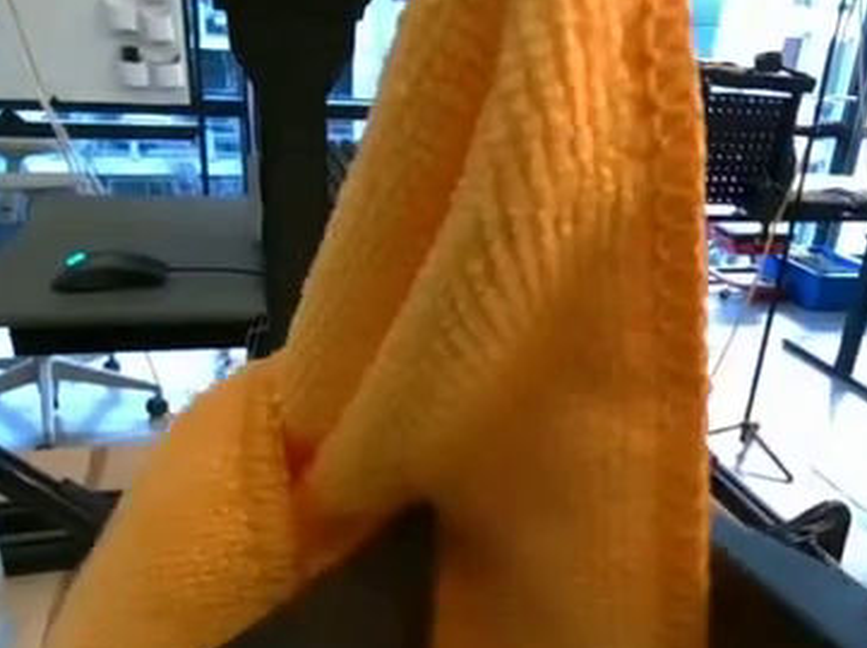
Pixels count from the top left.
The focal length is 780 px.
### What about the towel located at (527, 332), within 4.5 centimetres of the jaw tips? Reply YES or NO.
YES.

